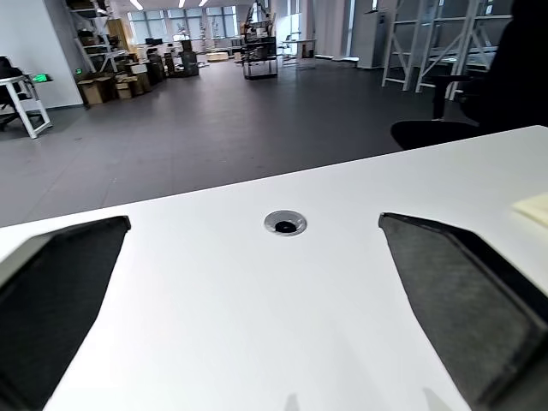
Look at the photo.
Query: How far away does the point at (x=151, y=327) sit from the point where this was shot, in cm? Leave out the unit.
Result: 25.3
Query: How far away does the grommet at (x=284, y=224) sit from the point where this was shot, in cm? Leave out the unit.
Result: 38.5
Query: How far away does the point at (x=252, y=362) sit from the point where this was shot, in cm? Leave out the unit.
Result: 22.0
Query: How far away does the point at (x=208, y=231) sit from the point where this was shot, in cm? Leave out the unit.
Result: 37.9
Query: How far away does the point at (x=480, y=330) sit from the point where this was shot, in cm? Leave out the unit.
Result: 5.3
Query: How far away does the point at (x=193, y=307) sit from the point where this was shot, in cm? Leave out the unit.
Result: 27.0
